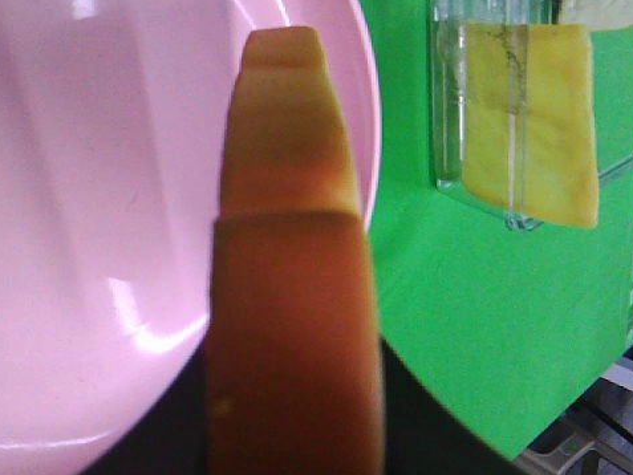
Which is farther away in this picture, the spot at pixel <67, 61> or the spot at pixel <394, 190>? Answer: spot at pixel <394, 190>
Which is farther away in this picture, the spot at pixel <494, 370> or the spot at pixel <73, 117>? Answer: spot at pixel <494, 370>
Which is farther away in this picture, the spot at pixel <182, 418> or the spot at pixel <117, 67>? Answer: spot at pixel <117, 67>
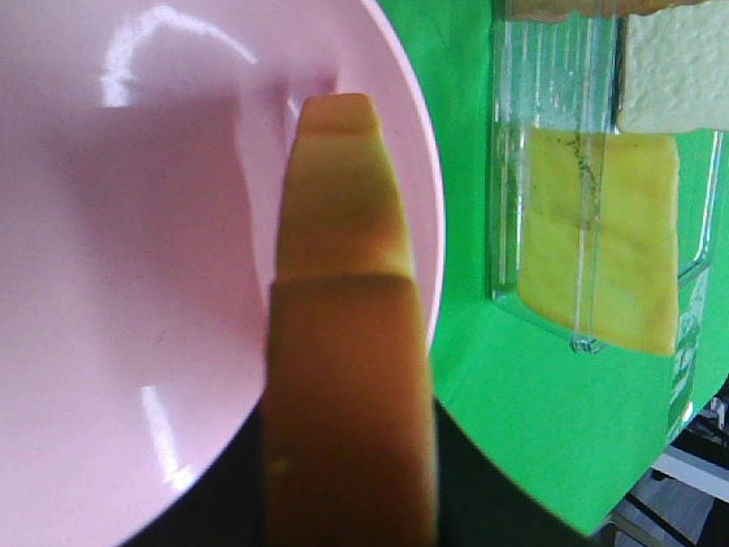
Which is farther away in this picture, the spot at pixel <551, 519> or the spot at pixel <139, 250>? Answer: spot at pixel <139, 250>
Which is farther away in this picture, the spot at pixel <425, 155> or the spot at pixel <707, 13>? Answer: spot at pixel <707, 13>
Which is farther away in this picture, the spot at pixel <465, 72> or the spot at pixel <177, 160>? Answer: spot at pixel <465, 72>
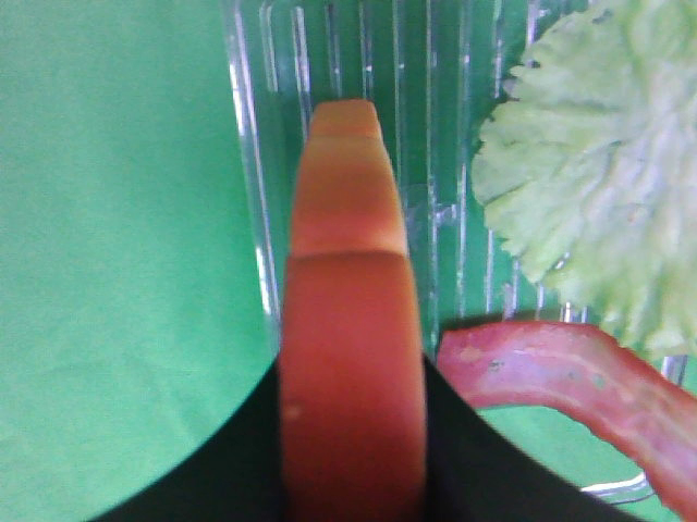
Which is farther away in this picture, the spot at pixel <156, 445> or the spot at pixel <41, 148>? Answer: spot at pixel <156, 445>
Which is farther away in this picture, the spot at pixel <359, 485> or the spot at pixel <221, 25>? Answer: spot at pixel <221, 25>
